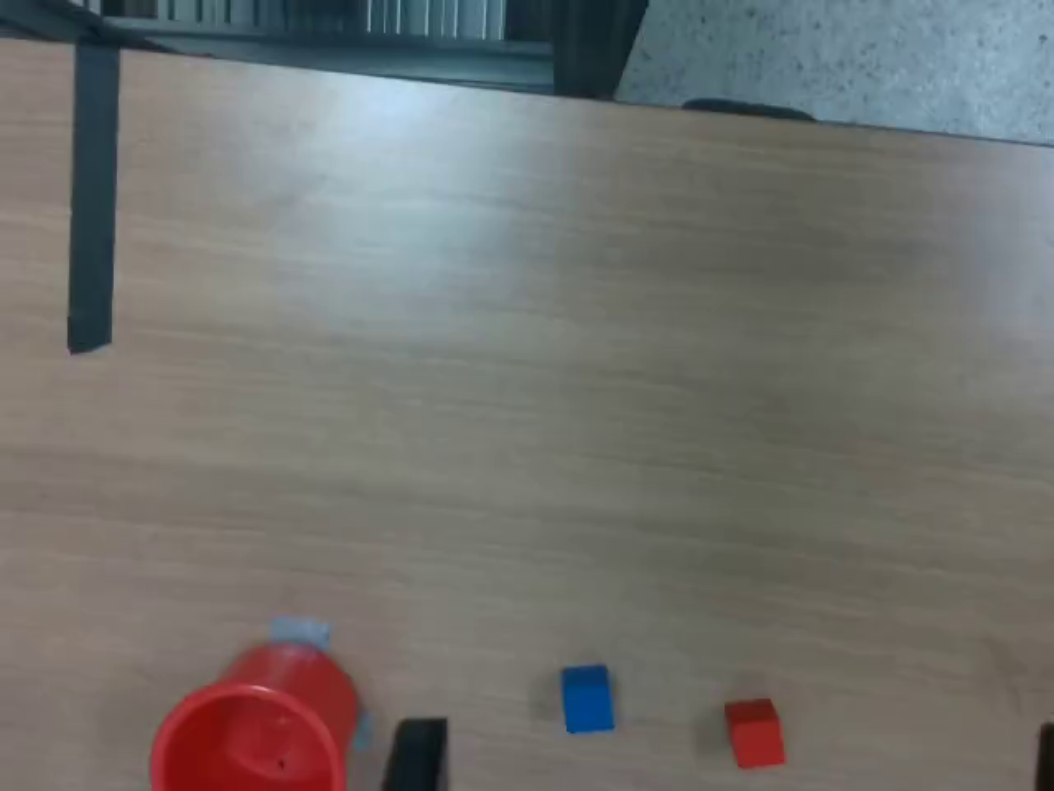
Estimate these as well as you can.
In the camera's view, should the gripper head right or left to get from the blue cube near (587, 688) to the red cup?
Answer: left
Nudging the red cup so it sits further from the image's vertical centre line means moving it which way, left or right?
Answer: left
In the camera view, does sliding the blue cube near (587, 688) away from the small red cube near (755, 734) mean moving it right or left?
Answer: left
